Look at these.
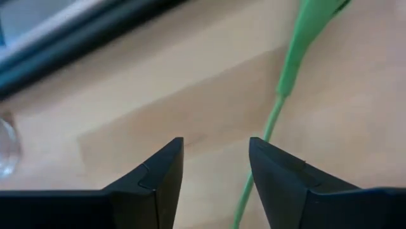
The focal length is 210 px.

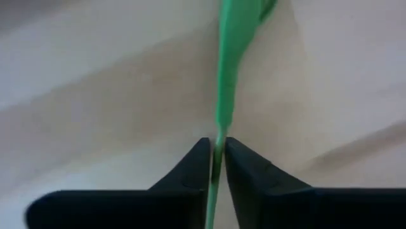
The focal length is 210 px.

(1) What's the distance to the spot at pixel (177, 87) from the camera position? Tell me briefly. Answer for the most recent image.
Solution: Approximately 112 mm.
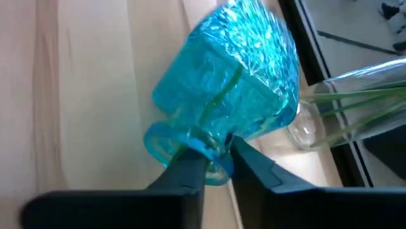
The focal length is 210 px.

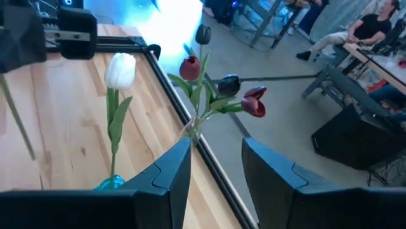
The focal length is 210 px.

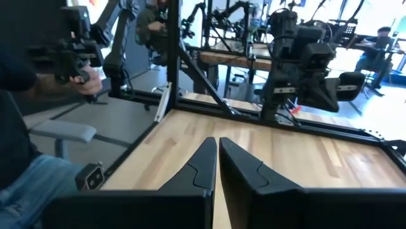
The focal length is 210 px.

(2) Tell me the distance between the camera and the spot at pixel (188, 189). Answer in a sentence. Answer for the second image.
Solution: The depth is 57 mm.
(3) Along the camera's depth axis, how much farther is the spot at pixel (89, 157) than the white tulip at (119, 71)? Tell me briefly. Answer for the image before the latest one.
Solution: Close to 223 mm.
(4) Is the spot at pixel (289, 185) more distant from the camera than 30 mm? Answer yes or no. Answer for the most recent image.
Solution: yes
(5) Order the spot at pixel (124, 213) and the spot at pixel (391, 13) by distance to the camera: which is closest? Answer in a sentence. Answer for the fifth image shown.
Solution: The spot at pixel (124, 213) sits closer.
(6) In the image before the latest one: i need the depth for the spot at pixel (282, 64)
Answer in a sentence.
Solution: It's roughly 3270 mm from the lens.
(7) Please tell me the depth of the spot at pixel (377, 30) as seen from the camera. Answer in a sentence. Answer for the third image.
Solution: It's 2759 mm away.
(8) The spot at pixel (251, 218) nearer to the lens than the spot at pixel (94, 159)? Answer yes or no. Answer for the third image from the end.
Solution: yes
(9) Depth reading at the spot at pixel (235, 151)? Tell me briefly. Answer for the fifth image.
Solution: About 87 mm.
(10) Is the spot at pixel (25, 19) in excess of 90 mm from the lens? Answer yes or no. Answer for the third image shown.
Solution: yes
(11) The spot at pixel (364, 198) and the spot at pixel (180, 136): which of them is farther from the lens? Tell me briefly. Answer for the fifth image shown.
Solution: The spot at pixel (180, 136), I'd say.
